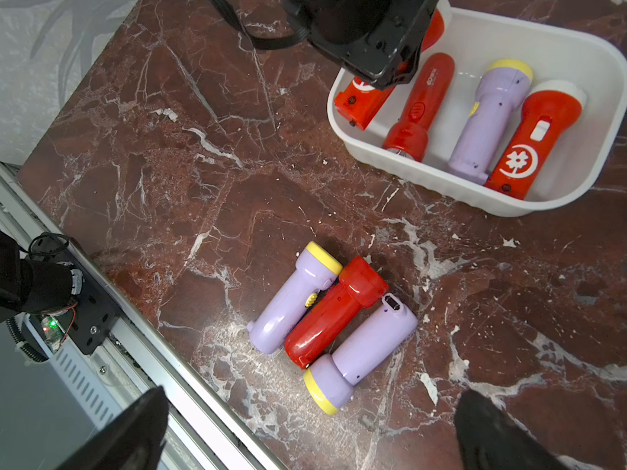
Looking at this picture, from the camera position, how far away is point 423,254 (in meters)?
0.320

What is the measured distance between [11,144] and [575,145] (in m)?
0.853

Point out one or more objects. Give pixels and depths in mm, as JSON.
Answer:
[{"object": "white storage box", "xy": [442, 186], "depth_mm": 294}, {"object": "red flashlight", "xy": [420, 110], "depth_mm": 309}]

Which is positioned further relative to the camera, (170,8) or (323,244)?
(170,8)

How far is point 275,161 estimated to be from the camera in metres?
0.388

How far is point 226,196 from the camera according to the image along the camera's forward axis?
39.4cm

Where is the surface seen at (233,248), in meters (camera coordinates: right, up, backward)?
(-0.104, -0.016, -0.375)

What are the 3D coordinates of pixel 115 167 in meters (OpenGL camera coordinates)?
(-0.312, 0.099, -0.454)

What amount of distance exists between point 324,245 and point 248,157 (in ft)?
0.525

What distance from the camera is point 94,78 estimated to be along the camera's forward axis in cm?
51.2

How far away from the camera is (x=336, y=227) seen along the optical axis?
34.9cm

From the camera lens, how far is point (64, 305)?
39.1 centimetres

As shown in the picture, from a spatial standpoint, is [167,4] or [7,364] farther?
[167,4]

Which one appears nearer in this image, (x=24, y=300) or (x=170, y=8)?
(x=24, y=300)

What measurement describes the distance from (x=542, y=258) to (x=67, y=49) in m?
0.801

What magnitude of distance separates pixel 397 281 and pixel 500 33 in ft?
0.832

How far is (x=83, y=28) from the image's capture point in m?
0.535

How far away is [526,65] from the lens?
0.953 feet
